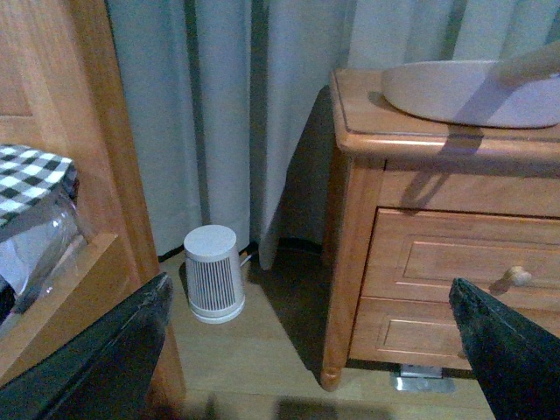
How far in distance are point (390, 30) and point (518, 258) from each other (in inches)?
17.27

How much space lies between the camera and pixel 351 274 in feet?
1.521

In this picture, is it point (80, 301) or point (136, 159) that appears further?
point (136, 159)

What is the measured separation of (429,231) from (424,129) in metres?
0.121

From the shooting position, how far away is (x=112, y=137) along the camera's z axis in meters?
0.327

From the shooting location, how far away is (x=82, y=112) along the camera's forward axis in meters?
0.298

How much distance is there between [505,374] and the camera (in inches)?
3.15

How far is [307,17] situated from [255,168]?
325 mm

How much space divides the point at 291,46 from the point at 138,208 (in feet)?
1.377

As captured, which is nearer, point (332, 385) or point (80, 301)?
point (80, 301)

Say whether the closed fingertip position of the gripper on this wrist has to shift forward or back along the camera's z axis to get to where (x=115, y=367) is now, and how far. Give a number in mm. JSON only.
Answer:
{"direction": "back", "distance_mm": 28}

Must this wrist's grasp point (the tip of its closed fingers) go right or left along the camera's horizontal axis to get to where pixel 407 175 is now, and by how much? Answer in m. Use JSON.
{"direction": "right", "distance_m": 0.130}

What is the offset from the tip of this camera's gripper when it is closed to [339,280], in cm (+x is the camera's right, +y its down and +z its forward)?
(7.3, 6.7, 37.2)

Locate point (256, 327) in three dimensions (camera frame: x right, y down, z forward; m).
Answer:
(-0.051, 0.253, 0.782)

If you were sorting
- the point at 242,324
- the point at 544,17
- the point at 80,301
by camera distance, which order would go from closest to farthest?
the point at 80,301
the point at 544,17
the point at 242,324

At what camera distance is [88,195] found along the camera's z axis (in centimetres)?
34.3

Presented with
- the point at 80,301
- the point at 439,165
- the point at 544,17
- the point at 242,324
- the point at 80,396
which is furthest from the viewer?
the point at 242,324

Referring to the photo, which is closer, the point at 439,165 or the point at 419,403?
the point at 439,165

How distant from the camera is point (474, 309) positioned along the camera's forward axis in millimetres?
90

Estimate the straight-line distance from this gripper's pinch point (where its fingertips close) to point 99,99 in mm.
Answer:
293

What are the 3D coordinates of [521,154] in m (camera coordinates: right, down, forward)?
(0.238, -0.059, 0.340)

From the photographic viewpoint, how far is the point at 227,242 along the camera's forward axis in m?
0.747

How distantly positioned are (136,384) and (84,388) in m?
0.020

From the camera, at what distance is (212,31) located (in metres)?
0.630

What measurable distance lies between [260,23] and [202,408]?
71.5 centimetres

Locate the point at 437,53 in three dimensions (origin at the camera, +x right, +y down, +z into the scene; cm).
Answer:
(28.2, -28.8, 61.9)

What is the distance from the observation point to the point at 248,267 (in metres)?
0.957
